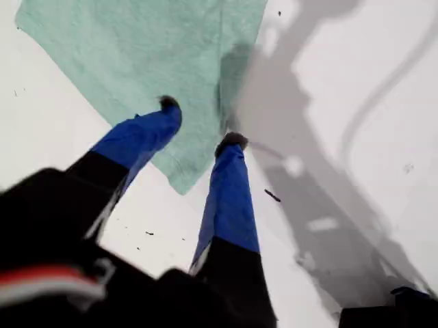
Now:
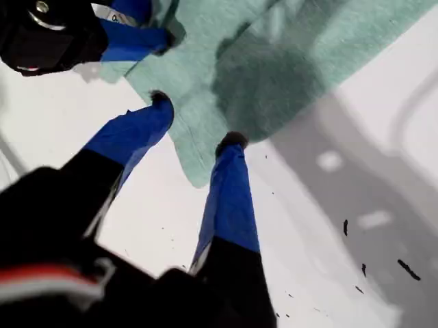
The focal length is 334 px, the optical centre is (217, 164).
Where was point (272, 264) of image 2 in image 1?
[196, 220]
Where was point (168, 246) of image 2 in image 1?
[121, 232]
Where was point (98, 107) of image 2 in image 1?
[58, 124]
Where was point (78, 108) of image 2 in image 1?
[42, 128]
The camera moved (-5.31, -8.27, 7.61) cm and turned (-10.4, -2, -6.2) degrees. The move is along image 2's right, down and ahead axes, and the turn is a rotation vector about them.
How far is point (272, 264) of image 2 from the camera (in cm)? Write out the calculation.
In image 1: (196, 220)
Lens distortion: small
Corrected for the turn = (196, 220) rotated by (10.4, 2, 6.2) degrees = (205, 157)
Parallax in y = 157 - 264 = -107 px
Pixels from centre = 157 - 164 = -7 px
Depth = (focal length × move down - pixels from centre × move ahead) / parallax = (334 × (-8.27) - (-7) × 7.61) / (-107) = (-2762.18 - (-53.27)) / (-107) = -2708.91 / (-107) = 25.3 cm
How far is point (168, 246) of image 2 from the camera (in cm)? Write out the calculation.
In image 1: (121, 232)
Lens distortion: small
Corrected for the turn = (121, 232) rotated by (10.4, 2, 6.2) degrees = (132, 160)
Parallax in y = 160 - 246 = -86 px
Pixels from centre = 160 - 164 = -4 px
Depth = (focal length × move down - pixels from centre × move ahead) / parallax = (334 × (-8.27) - (-4) × 7.61) / (-86) = (-2762.18 - (-30.44)) / (-86) = -2731.74 / (-86) = 31.8 cm
